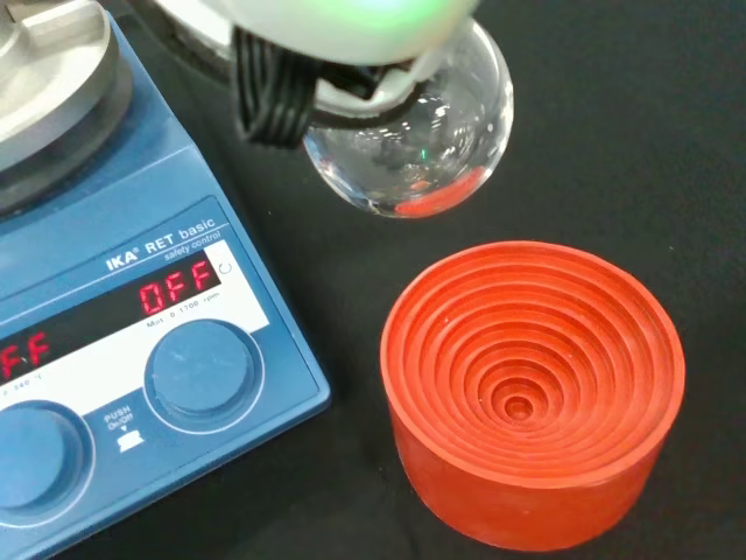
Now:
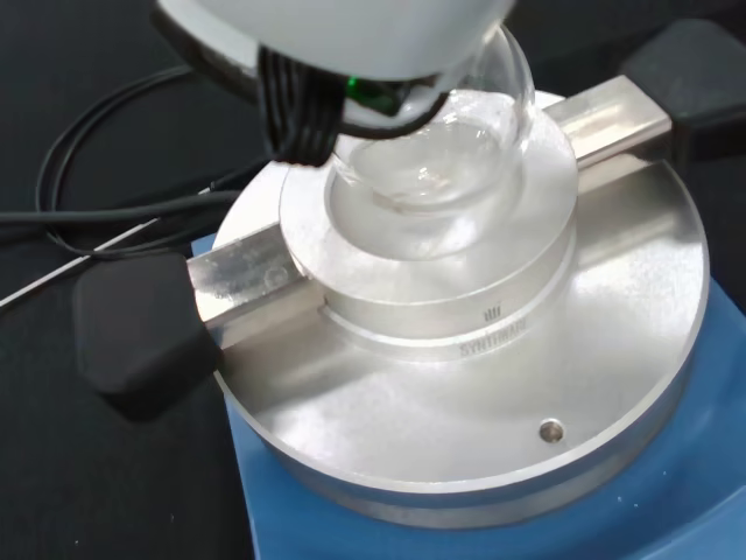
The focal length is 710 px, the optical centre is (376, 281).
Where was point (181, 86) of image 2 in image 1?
out of view
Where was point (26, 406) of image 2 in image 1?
out of view
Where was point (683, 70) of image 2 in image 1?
out of view
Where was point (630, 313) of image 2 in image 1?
[47, 69]
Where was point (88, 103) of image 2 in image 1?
out of view
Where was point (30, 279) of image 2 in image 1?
out of view
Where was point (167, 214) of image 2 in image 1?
out of view
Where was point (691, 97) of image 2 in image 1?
out of view
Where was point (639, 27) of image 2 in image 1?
out of view
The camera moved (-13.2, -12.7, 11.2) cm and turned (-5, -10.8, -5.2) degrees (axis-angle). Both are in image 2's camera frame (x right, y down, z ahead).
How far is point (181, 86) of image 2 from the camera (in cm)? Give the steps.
Same point in image 1: out of view, so can't triangulate
Estimated depth ≈ 43.5 cm
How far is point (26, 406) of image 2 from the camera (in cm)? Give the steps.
Same point in image 1: out of view, so can't triangulate
Estimated depth ≈ 31.1 cm
